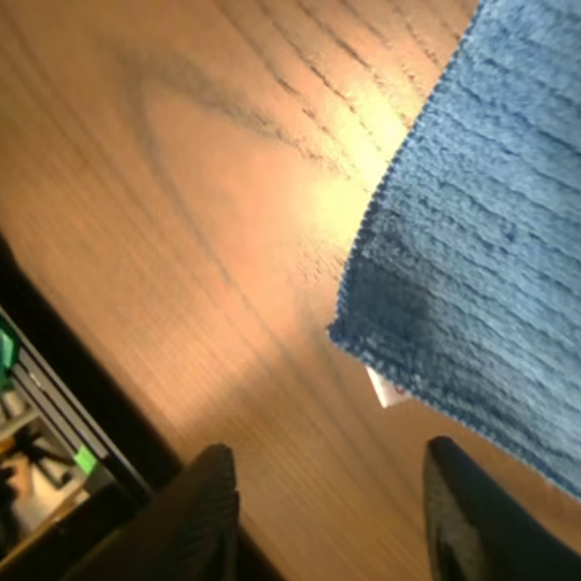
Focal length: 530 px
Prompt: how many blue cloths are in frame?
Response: There is one blue cloth in frame.

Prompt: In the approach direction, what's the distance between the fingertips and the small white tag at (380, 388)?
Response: 7.5 cm

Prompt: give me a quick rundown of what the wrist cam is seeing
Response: A blue ribbed cloth lies on a brown wood-grain surface, with a small white piece poking out from under its edge. Two dark gripper fingers show at the bottom, and there's a cluttered area past the dark edge at the lower left. A bright light is reflecting off the wood beside the cloth.

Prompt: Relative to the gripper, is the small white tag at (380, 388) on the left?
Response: nope

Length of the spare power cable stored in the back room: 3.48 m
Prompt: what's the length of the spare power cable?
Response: The spare power cable is 3.48 m long.

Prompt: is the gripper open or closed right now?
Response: The gripper is open, with a clear gap between its two dark fingers.

